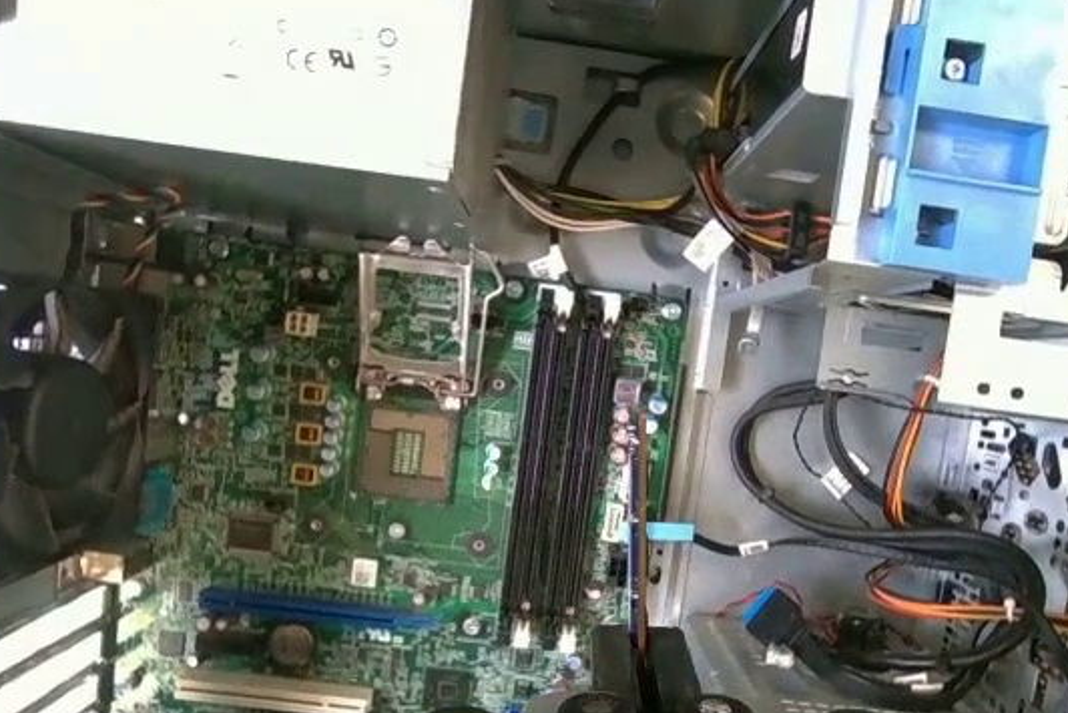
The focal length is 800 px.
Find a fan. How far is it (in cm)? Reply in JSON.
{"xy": [71, 356], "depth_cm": 25.7}
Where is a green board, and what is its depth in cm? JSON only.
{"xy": [253, 527], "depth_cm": 36.0}
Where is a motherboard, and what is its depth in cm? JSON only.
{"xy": [392, 515], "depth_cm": 36.5}
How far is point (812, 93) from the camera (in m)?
0.21
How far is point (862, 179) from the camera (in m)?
0.21
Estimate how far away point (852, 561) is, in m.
0.38
